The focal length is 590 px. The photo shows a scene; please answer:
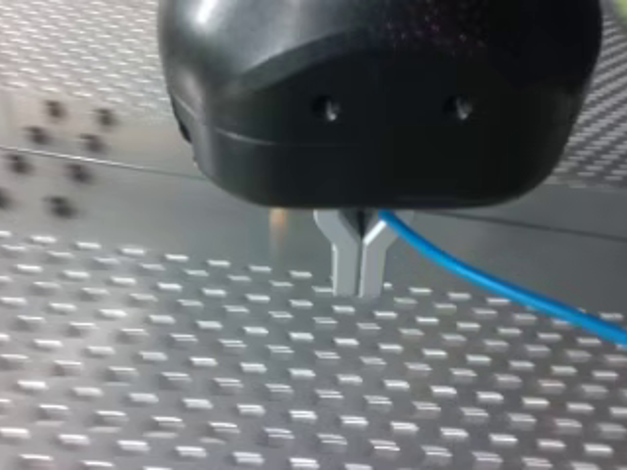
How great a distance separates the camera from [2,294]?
0.250m

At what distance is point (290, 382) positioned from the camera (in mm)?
240

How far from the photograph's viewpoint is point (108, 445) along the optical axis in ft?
0.678

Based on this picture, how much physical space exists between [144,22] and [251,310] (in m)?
0.320

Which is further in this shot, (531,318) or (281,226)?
(281,226)

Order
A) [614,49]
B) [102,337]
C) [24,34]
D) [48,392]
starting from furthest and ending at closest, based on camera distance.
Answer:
[614,49]
[24,34]
[102,337]
[48,392]

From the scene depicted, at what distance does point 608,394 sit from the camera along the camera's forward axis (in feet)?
0.865

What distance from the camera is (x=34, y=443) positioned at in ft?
0.665

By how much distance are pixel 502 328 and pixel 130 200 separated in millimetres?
199

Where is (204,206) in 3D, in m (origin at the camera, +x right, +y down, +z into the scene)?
(-0.058, -0.015, 0.319)

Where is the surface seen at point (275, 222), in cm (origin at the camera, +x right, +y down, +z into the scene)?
(-2.0, -0.7, 31.8)

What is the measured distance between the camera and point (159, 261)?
11.06 inches

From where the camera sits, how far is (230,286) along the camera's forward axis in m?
0.276

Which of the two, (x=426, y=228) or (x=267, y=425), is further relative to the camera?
(x=426, y=228)

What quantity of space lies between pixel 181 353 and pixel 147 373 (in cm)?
1.6

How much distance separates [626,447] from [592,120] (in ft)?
1.060

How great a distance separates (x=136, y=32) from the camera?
469mm

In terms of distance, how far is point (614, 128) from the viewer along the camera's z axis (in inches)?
19.16

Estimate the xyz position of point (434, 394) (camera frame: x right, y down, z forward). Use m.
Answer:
(0.051, 0.068, 0.250)

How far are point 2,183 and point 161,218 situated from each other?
0.082 meters

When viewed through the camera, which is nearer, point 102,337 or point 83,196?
point 102,337

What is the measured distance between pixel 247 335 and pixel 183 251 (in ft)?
0.197

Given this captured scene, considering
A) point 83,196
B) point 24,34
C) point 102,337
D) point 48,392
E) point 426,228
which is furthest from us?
point 24,34
